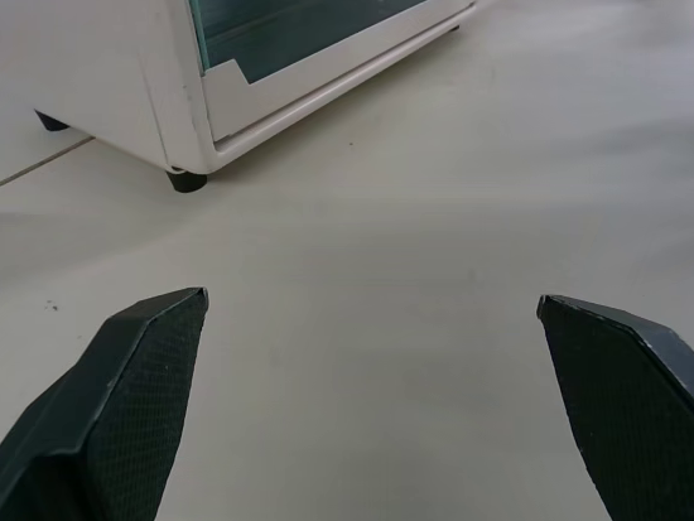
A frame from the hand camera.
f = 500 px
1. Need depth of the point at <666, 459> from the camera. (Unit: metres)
Somewhere near 0.06 metres.
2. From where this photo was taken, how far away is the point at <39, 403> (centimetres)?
It's roughly 6 centimetres from the lens.
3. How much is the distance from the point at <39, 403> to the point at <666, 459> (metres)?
About 0.08 metres.
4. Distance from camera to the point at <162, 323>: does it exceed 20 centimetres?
no
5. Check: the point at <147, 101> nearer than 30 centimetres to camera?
yes
